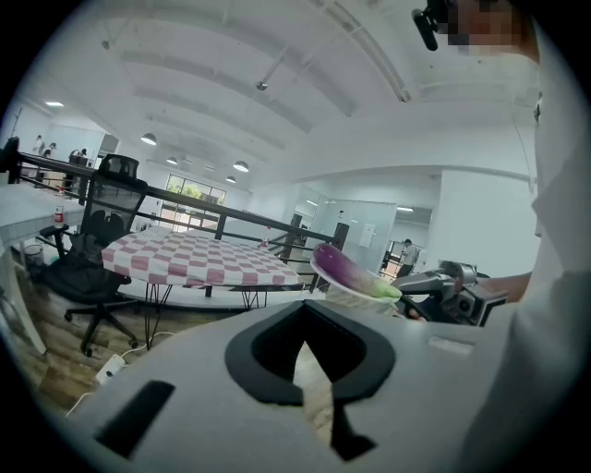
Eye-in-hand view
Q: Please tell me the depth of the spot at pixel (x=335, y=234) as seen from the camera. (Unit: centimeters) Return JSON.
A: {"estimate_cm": 230.5}
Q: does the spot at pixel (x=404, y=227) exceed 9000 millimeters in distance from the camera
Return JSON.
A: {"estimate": false}
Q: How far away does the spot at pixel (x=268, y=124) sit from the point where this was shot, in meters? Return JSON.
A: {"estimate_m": 3.511}
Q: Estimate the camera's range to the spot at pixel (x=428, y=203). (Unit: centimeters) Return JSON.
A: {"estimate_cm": 276.7}
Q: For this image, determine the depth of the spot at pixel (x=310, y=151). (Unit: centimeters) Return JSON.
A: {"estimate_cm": 339.4}
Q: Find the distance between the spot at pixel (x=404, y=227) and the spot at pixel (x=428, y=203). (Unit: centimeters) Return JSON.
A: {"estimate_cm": 240.4}
